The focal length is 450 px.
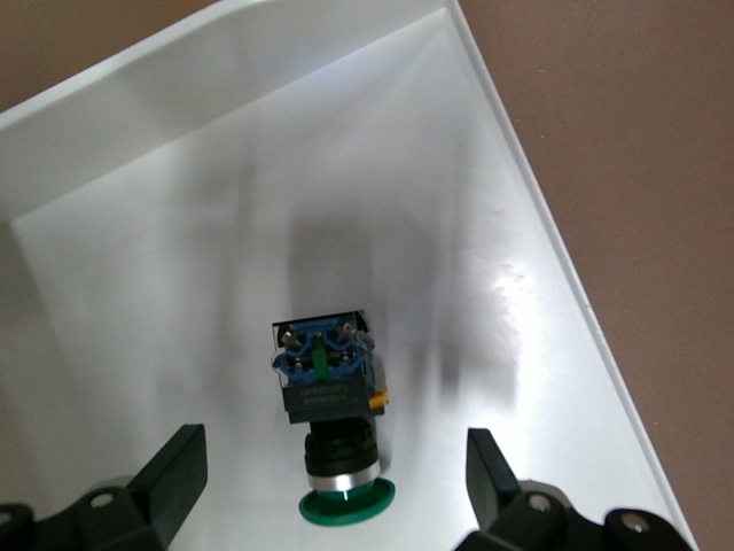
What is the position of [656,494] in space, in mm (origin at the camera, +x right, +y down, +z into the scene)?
(114, 87, 175)

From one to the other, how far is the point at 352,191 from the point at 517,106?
0.126 meters

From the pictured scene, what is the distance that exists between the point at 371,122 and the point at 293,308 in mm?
87

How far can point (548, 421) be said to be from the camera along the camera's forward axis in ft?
0.596

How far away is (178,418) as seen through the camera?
203mm

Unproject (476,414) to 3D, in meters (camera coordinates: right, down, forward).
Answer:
(0.045, 0.058, 0.186)

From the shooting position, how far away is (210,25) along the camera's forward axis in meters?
0.139

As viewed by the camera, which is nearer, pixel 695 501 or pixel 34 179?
pixel 34 179

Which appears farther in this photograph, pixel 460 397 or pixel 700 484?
pixel 700 484

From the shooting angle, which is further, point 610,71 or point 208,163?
point 610,71

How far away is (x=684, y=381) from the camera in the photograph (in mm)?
242

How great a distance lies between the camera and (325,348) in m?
0.169

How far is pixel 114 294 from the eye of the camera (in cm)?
20.5

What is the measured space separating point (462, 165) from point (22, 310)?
0.216 m

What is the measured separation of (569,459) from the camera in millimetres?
180

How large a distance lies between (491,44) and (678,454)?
253 mm

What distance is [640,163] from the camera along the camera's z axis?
0.798ft

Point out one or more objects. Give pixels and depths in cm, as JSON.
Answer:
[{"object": "drawer floor", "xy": [229, 172], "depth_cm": 19.8}, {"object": "green-capped button", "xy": [327, 385], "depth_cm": 16.6}]
